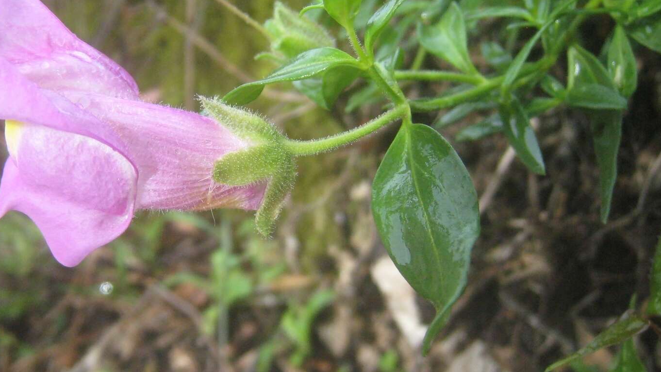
Measured point to point, the glossy green leaf seen at (426, 216) and the pink snapdragon flower seen at (70, 125) are 3.5 centimetres apart.
Measured point to point, the pink petal seen at (28, 42) and the green stem seen at (345, 135) are 3.5 centimetres apart.
Measured point to point, the point at (363, 360) and the point at (496, 214) are 4.6 centimetres apart.
Measured point to point, the point at (60, 156) and the point at (570, 283) are 8.5 centimetres apart.
The distance from the camera to the glossy green leaf seen at (426, 216) comes out to 7.8 centimetres.
In camera coordinates, the point at (570, 283) has a depth of 12.9 centimetres.
